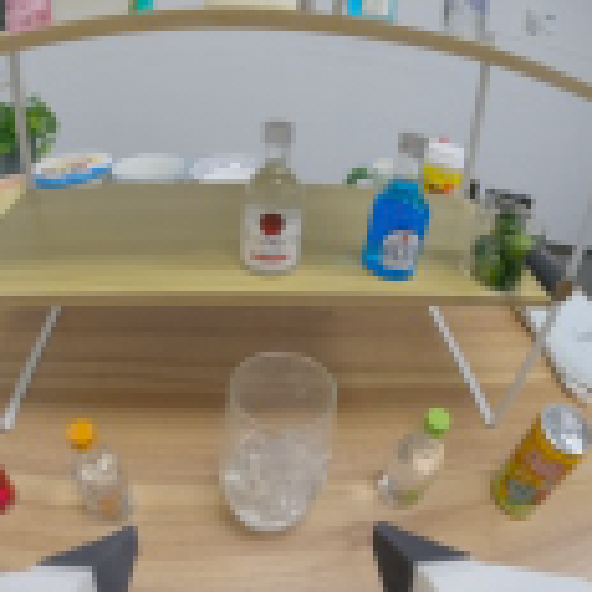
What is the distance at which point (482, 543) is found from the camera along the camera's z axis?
11.79 inches

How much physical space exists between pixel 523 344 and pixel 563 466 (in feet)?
0.889

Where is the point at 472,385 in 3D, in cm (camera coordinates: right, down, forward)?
(19.1, 9.3, 44.8)

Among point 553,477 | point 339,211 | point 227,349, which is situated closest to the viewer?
point 553,477

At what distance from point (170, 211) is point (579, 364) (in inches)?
19.55

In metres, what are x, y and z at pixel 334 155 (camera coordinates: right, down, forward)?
(0.195, -0.679, 2.084)

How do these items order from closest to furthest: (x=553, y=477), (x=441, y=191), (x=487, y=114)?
(x=553, y=477), (x=441, y=191), (x=487, y=114)

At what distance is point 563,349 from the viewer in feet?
1.607

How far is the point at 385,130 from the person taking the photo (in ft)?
6.675

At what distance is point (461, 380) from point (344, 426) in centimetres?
15.4

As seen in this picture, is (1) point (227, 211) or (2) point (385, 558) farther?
(1) point (227, 211)

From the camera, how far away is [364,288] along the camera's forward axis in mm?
294

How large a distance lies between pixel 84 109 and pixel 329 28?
78.36 inches

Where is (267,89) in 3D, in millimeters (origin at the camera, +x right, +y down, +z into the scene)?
(-106, -936, 1861)

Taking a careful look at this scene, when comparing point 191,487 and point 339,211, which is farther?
point 339,211

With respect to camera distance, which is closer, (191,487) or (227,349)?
(191,487)

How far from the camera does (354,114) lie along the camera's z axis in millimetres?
1974

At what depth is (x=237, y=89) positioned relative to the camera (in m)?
1.842

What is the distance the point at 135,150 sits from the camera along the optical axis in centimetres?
192.6

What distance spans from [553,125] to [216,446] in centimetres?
256.0

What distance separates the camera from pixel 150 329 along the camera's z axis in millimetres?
480

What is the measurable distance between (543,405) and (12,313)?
25.26 inches

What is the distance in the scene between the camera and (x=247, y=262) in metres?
0.292
